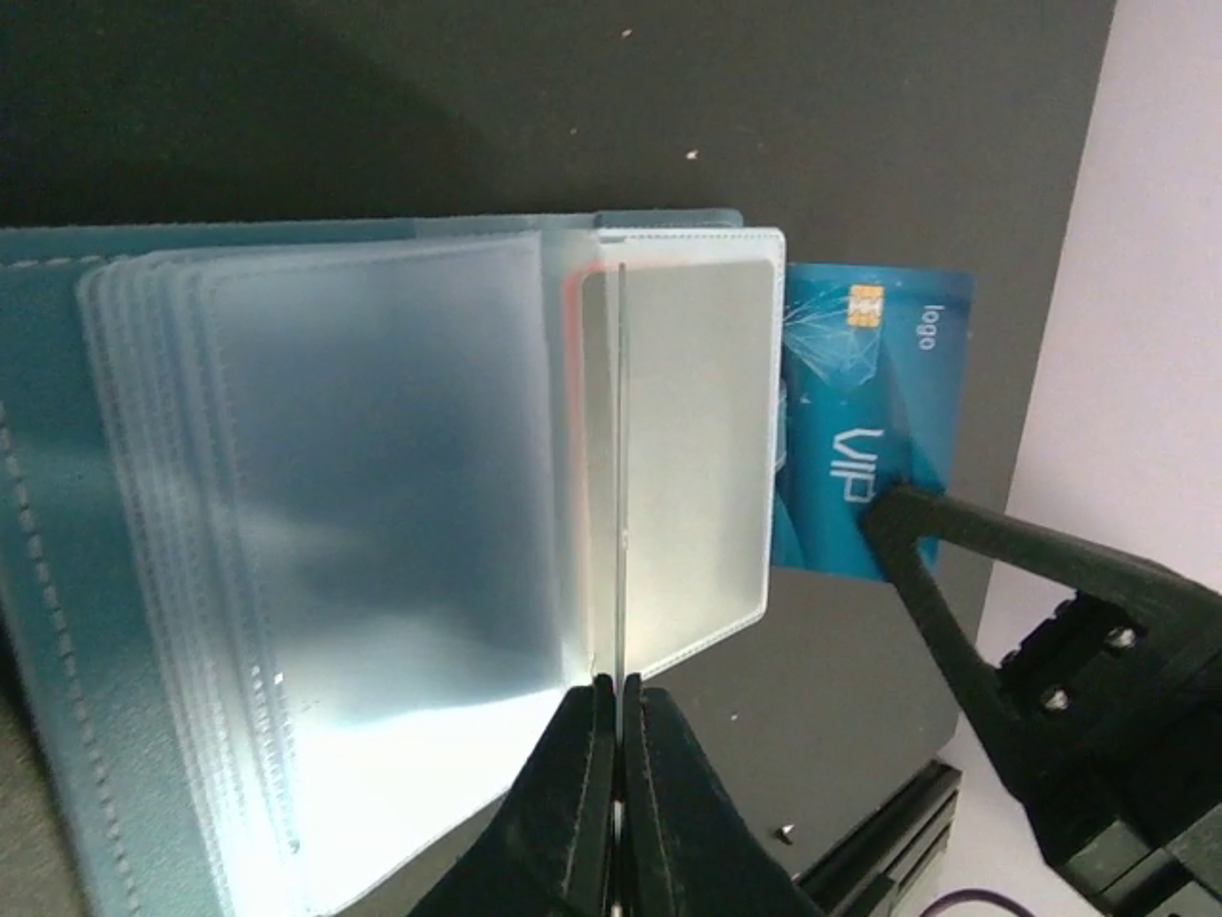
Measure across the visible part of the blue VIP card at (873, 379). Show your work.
True size ≈ 8.4 cm
Edge pixels: (859, 577), (881, 268)
Size in the image = √((881 - 859)² + (577 - 268)²) = 310 px
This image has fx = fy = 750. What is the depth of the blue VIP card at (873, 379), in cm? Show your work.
Distance = focal length × true size / size in the image = 750 × 8.4 / 310 = 20.3 cm
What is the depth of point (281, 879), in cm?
10.4
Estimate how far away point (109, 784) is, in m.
0.089
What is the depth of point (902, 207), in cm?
27.9
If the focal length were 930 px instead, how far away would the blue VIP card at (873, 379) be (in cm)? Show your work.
Distance = focal length × true size / size in the image = 930 × 8.4 / 310 = 25.2 cm
